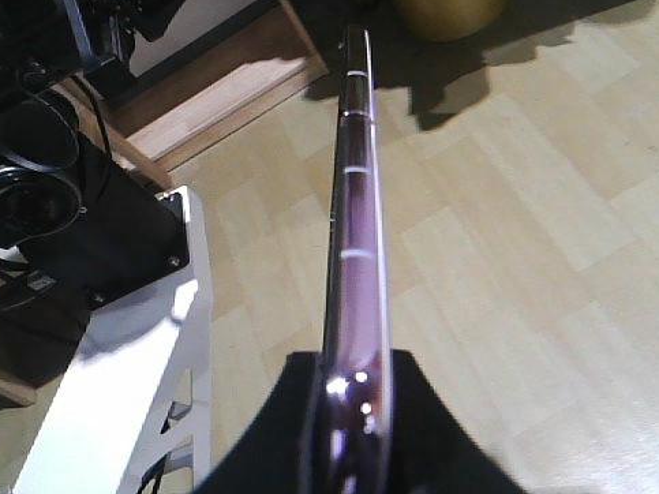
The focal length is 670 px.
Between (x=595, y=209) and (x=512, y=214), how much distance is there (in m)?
0.158

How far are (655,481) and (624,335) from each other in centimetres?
23.9

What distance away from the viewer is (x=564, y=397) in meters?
1.138

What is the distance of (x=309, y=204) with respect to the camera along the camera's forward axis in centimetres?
160.7

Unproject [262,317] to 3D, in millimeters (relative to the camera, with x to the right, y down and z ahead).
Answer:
(-145, 156, 1487)

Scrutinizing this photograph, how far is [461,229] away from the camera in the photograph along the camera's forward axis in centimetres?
138.9

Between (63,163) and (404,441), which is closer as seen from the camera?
(404,441)

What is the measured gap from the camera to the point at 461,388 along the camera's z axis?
3.992ft

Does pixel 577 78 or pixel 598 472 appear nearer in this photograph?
pixel 598 472

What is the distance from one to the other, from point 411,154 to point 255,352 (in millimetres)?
568

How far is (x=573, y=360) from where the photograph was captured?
3.808ft

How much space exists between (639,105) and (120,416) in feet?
4.081

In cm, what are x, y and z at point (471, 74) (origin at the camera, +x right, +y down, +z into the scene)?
(34.1, -41.3, 160.7)

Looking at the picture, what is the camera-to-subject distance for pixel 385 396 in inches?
3.82

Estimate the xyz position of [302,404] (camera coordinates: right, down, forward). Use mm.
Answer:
(-4, 22, 97)

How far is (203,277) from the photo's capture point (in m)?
0.578

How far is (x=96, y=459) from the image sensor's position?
45.4 cm

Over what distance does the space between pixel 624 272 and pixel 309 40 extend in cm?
97.8

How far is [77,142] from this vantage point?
46.6cm

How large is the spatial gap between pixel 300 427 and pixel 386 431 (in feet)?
0.037

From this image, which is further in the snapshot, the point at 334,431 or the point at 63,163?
the point at 63,163

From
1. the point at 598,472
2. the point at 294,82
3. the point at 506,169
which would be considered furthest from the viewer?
the point at 294,82

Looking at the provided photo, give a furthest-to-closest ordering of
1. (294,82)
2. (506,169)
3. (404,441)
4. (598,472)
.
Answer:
(294,82) > (506,169) > (598,472) > (404,441)
